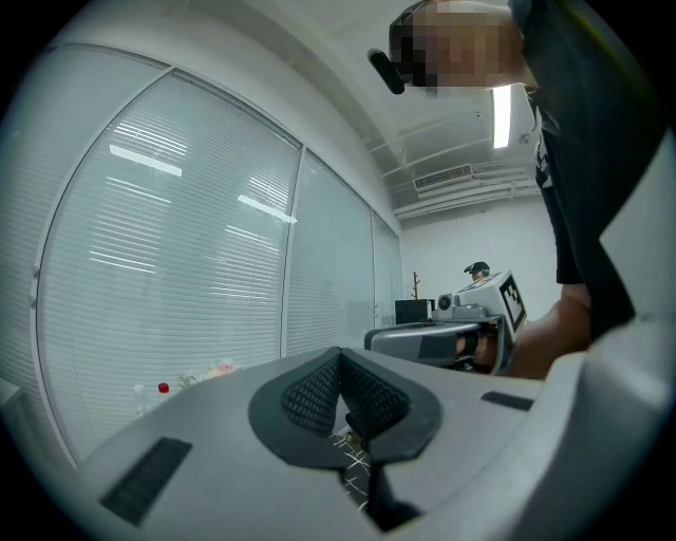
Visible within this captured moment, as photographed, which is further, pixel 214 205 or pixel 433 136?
pixel 433 136

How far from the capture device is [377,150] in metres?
2.231

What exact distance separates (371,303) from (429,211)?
2049mm

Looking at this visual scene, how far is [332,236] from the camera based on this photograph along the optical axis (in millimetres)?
1230

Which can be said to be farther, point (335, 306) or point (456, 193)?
point (456, 193)

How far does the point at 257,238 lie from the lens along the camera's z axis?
0.759 metres

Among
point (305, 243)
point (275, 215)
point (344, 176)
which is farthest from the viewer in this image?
point (344, 176)

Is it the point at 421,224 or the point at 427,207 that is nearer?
the point at 427,207

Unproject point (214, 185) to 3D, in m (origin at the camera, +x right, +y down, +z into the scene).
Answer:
(-0.590, -0.405, 0.595)

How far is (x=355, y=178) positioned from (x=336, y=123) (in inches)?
31.05

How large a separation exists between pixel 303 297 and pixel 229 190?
0.708 metres

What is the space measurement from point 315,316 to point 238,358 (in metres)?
0.504

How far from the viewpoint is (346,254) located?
1359 mm

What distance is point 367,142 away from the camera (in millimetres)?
2084

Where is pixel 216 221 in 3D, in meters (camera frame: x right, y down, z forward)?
(-0.556, -0.221, 0.602)

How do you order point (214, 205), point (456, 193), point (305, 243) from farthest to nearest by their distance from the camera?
point (456, 193)
point (305, 243)
point (214, 205)

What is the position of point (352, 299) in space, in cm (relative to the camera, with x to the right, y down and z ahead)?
(11.4, 25.1, 133.2)

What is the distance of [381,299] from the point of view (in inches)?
71.23

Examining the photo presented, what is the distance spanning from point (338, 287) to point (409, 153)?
2543 millimetres

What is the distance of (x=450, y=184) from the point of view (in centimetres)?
208.3

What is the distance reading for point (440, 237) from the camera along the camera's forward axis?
2.555 m

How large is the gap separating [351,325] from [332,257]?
58.2cm

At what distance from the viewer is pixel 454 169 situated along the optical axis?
179.2 cm
